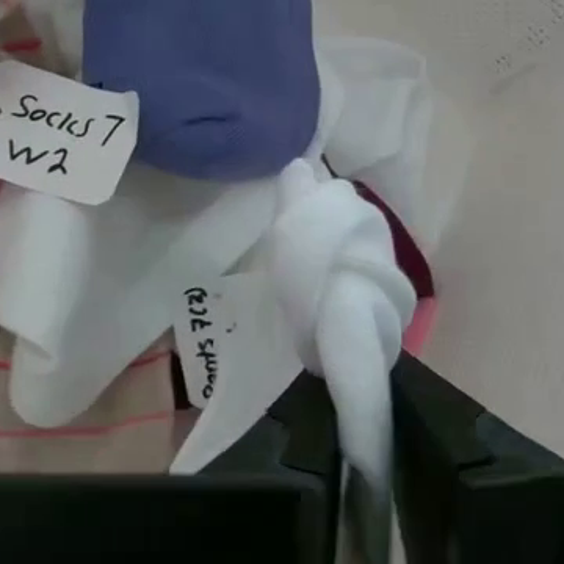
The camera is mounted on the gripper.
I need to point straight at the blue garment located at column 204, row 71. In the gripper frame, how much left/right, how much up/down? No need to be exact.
It's 4 cm left and 6 cm up.
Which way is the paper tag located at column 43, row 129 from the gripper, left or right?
Left, no doubt.
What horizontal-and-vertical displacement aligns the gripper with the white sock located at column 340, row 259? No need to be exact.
About 1 cm left and 3 cm up.
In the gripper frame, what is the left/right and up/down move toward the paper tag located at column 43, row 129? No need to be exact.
Move the gripper 7 cm left and 5 cm up.
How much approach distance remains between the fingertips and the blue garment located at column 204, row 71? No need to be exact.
Approx. 5 cm.
